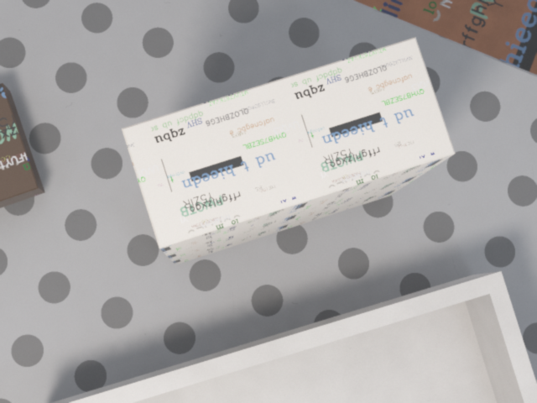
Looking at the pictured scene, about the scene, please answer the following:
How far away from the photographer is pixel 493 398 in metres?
0.723

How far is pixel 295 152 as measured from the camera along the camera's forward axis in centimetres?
52.7

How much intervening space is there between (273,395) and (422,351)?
105mm

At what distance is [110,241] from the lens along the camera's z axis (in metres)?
0.724

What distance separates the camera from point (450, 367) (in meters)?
0.723

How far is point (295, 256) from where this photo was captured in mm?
729

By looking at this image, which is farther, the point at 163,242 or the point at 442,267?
the point at 442,267

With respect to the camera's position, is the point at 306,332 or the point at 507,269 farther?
the point at 507,269

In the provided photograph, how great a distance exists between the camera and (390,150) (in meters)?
0.529

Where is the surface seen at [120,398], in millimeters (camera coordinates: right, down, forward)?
(-88, 118, 640)

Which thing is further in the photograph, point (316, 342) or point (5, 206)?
point (5, 206)

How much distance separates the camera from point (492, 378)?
0.715 metres

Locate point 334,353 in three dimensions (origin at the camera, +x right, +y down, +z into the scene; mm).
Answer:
(44, 102, 720)

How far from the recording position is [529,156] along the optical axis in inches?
29.25

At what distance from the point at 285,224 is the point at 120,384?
0.144 meters

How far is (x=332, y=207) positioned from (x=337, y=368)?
127 millimetres

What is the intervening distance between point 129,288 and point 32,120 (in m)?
0.132
